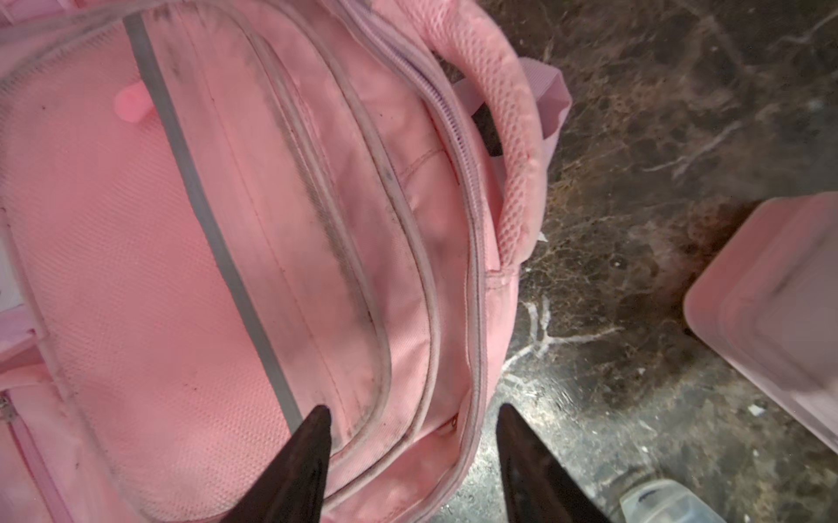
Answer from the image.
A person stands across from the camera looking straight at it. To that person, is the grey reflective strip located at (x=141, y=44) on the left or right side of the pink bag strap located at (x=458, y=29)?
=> right
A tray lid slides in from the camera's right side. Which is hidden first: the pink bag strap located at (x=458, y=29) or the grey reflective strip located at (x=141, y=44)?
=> the pink bag strap
